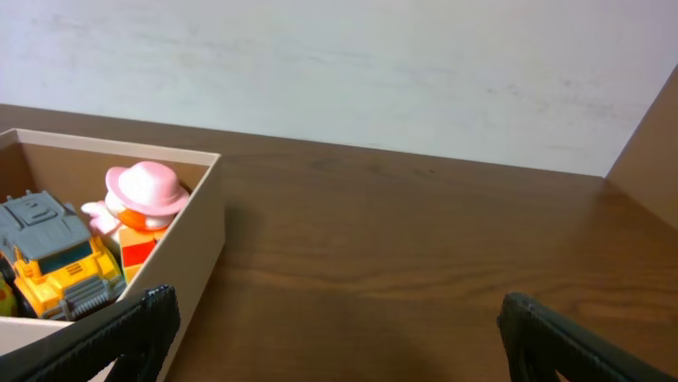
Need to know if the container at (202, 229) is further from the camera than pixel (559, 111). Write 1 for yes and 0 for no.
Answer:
0
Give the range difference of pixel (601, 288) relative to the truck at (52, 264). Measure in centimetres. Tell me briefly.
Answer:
14 cm, approximately.
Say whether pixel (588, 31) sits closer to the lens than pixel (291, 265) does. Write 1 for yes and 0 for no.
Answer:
0
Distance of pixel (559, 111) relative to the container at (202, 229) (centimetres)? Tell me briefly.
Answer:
63 cm or so.
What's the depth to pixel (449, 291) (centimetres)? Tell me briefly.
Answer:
Approximately 34 cm.
